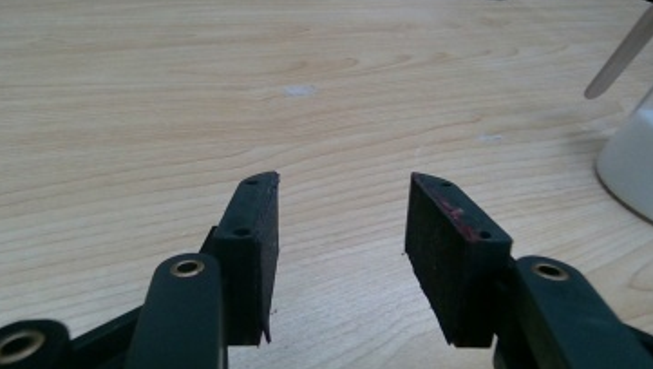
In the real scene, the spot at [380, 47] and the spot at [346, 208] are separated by 20 cm, point to point.
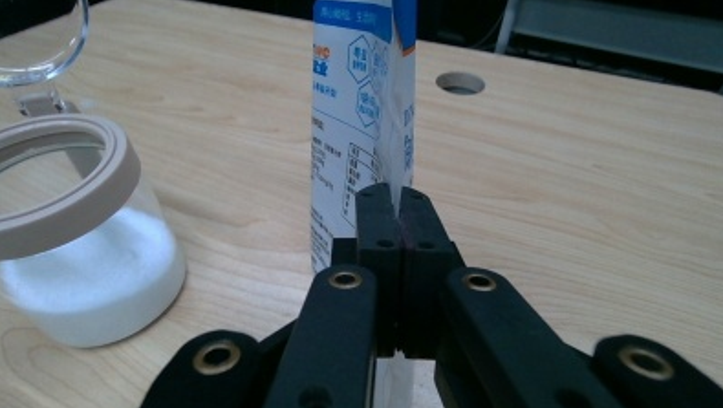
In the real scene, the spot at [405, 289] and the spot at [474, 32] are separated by 180 cm, point to point.
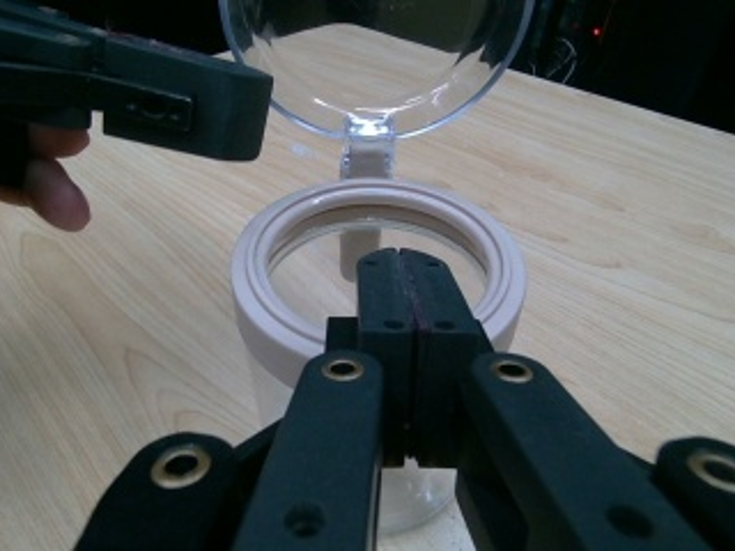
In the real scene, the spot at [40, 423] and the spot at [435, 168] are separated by 28 cm, point to point.
